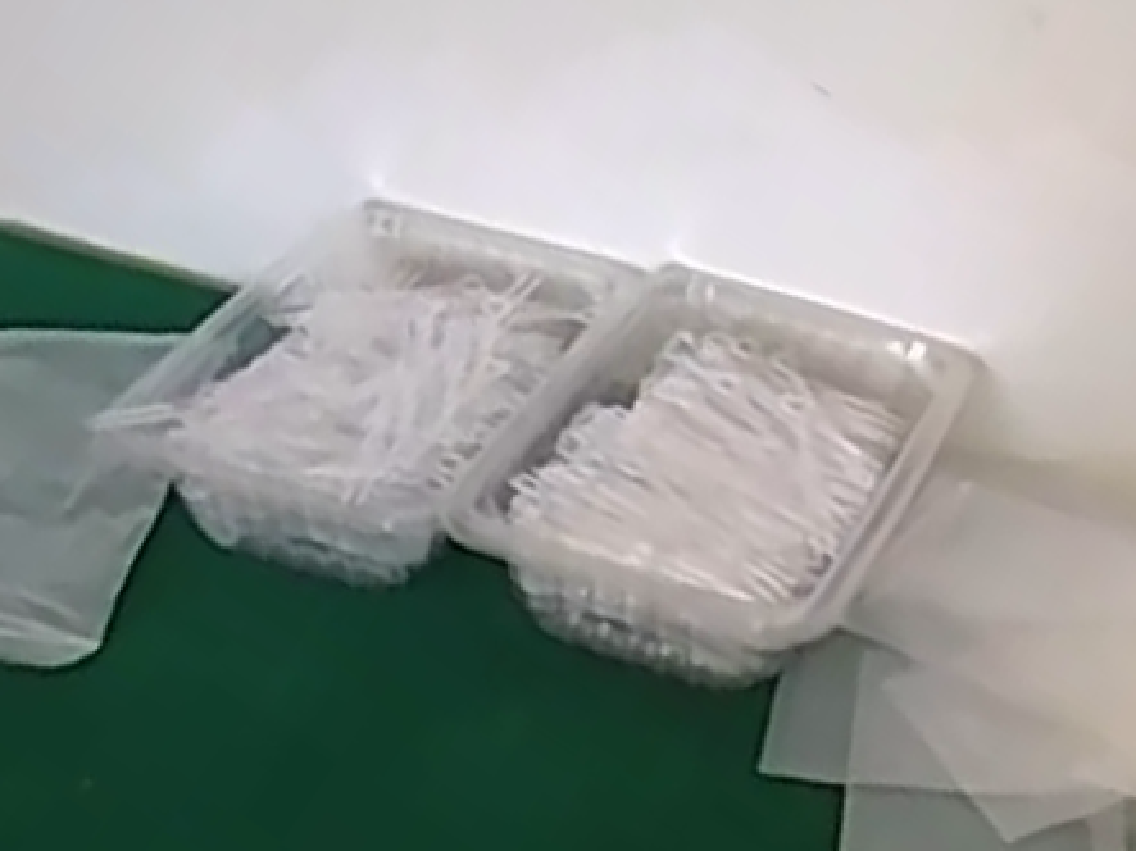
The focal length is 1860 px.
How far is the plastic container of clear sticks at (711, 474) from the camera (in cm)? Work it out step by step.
Opposite edges: (804, 300), (591, 648)
Actual size ≈ 14.1 cm
Size in the image = √((804 − 591)² + (648 − 300)²) = 408 px
Depth = focal length × actual size / size in the image = 1860 × 14.1 / 408 = 64.3 cm
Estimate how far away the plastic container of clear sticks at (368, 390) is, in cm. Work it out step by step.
Opposite edges: (507, 231), (215, 543)
Actual size ≈ 15.5 cm
Size in the image = √((507 − 215)² + (543 − 231)²) = 427 px
Depth = focal length × actual size / size in the image = 1860 × 15.5 / 427 = 67.5 cm
